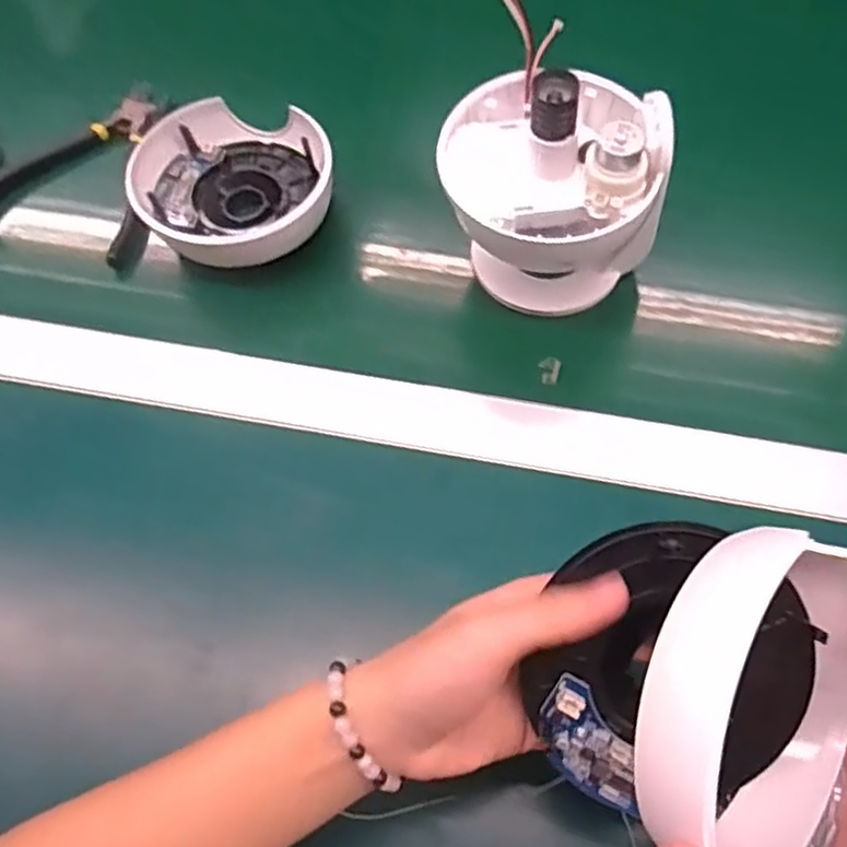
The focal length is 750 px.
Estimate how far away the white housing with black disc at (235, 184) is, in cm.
45.4
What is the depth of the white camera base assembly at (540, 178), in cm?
41.2
